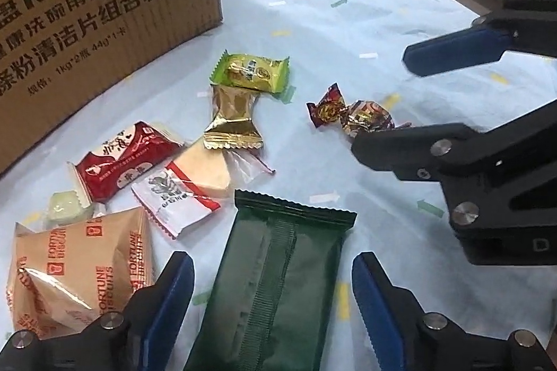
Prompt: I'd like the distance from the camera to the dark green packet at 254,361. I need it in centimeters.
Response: 10.9 cm

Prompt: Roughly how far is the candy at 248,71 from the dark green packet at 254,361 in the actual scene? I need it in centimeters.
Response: 15.2 cm

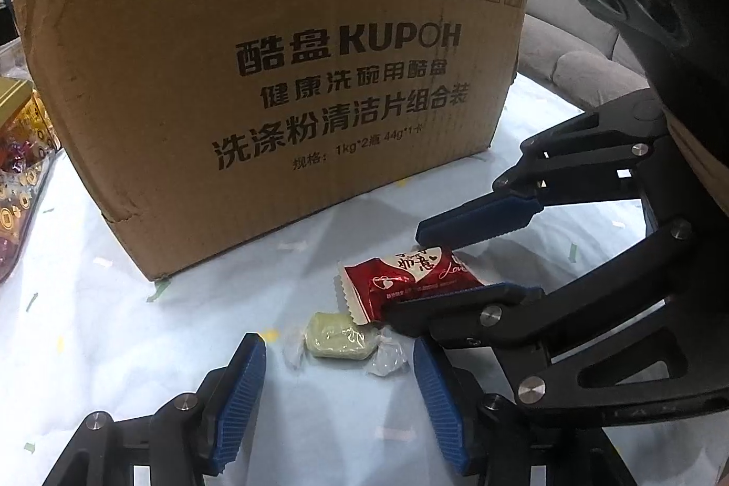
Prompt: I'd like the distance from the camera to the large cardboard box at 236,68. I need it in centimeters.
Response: 9.1 cm

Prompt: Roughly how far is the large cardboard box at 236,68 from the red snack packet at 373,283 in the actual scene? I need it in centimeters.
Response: 9.4 cm

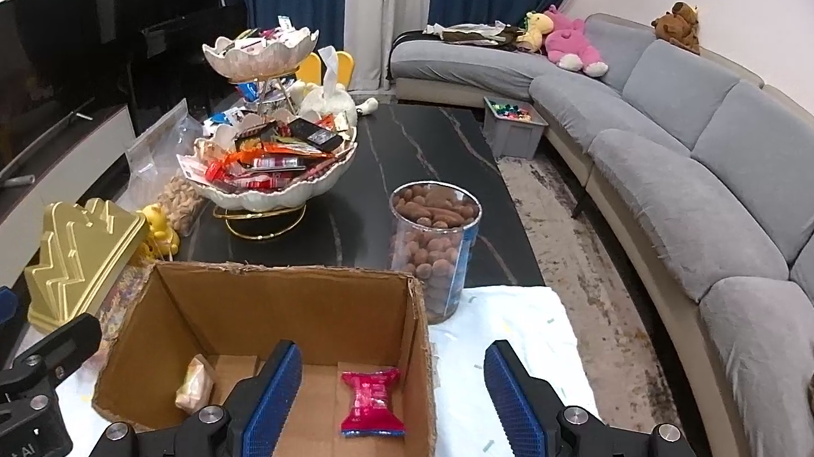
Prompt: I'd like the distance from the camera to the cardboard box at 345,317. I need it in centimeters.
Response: 30.0 cm

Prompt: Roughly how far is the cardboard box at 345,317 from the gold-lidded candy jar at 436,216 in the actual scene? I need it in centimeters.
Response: 15.9 cm

